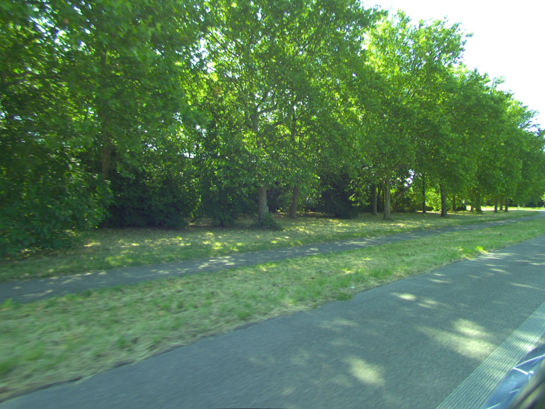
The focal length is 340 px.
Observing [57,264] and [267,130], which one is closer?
[57,264]

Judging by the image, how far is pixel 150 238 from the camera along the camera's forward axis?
1464 centimetres

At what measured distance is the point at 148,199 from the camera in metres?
16.9

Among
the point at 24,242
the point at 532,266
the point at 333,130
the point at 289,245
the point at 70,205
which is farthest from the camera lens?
the point at 333,130

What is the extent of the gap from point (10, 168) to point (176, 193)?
881 centimetres

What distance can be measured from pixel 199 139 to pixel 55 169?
9.25 m

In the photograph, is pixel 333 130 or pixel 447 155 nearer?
pixel 333 130

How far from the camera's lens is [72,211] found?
396 inches

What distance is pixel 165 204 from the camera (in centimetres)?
1779

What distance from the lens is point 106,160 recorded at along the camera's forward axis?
2098 centimetres

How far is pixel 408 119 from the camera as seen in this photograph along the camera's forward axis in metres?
22.7

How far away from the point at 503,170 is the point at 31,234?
37.8 m

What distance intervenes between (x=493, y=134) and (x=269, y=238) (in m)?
19.5

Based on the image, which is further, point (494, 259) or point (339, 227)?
point (339, 227)

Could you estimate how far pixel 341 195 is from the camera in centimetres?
3298

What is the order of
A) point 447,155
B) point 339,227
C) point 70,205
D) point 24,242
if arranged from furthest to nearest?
point 447,155, point 339,227, point 70,205, point 24,242

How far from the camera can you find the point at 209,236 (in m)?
15.2

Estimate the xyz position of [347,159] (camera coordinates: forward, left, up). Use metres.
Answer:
(16.30, -3.54, 2.06)

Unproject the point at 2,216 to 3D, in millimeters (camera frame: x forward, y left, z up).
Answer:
(9117, 7627, -317)

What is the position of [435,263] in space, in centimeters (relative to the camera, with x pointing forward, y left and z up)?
(841, -391, -136)

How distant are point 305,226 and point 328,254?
34.9ft

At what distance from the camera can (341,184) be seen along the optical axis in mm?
32082

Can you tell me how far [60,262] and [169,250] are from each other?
3.24 metres
